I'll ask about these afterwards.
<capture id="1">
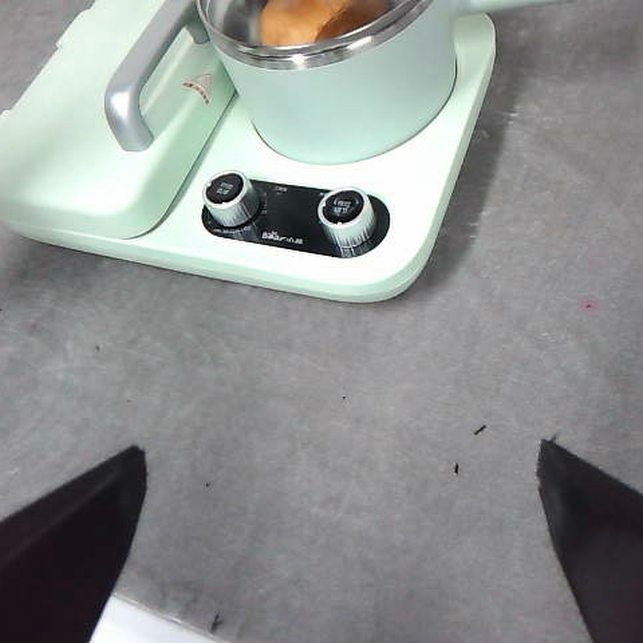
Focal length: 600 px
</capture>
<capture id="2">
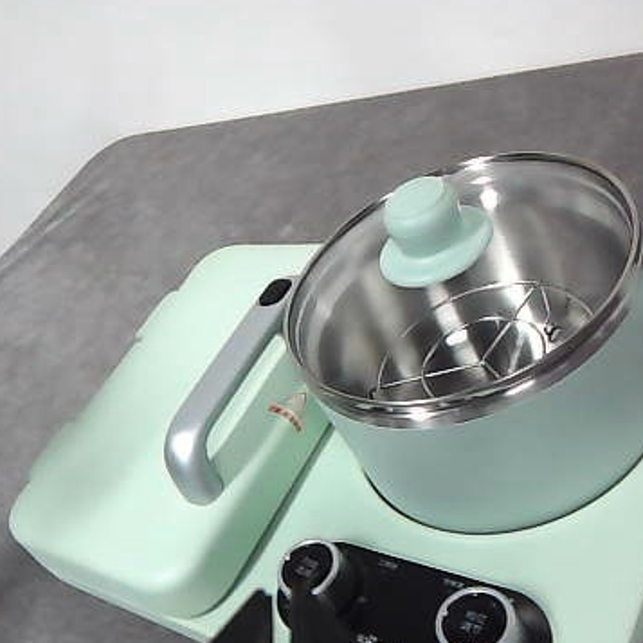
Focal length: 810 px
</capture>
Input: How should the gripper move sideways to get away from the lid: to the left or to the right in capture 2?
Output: Left
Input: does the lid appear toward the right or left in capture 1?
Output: Left
